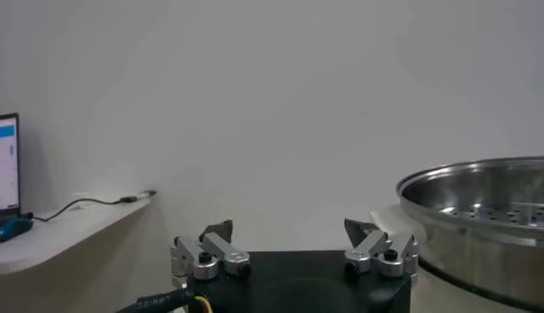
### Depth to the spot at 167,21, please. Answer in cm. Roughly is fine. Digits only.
64

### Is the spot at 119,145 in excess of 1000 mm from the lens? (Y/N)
N

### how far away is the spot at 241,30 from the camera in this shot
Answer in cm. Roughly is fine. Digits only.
64

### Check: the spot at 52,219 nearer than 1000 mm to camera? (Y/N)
Y

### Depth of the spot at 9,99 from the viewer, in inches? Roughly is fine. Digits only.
27

